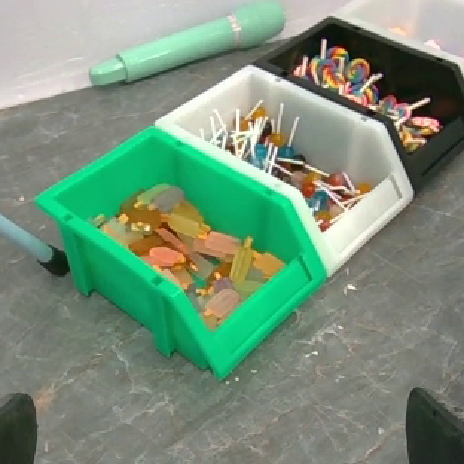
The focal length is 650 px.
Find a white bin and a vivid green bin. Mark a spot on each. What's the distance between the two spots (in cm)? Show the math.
White bin: pixel (339, 137), depth ≈ 53.5 cm
Vivid green bin: pixel (249, 210), depth ≈ 47.8 cm
Difference in the image plane ≈ 10.5 cm
Depth difference = 53.5 − 47.8 = 5.7 cm
Distance = √(difference in the image plane² + depth difference²) = √(10.5² + 5.7²) = 11.9 cm
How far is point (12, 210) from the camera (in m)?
0.567
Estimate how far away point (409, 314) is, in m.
0.488
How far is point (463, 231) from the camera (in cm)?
54.4
